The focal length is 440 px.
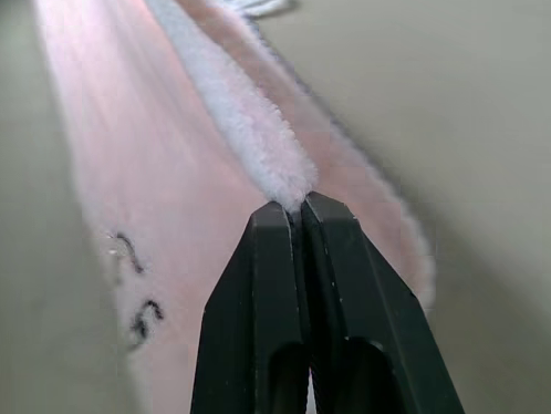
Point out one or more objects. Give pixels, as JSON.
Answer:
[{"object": "towel", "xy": [172, 174]}]

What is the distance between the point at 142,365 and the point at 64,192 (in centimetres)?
11.2

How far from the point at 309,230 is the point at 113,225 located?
129mm

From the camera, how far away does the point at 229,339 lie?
0.201 ft

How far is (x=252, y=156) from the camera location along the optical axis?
0.339ft

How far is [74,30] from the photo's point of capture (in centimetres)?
25.7

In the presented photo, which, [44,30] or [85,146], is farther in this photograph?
[44,30]

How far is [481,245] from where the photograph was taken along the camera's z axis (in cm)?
15.1

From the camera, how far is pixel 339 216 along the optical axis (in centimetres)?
7.9

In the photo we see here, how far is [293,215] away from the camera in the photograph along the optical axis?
3.43 inches

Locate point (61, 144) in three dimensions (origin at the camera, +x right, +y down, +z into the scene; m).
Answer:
(-0.121, -0.035, 0.239)

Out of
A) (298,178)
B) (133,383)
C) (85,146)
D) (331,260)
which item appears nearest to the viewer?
(331,260)

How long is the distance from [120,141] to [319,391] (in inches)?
6.43

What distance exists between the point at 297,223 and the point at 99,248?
13.4 cm

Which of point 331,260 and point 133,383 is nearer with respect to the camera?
point 331,260

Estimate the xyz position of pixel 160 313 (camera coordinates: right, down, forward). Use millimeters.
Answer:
(-39, 36, 148)

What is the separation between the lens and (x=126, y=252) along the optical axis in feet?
0.564

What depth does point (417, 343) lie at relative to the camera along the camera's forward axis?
62mm
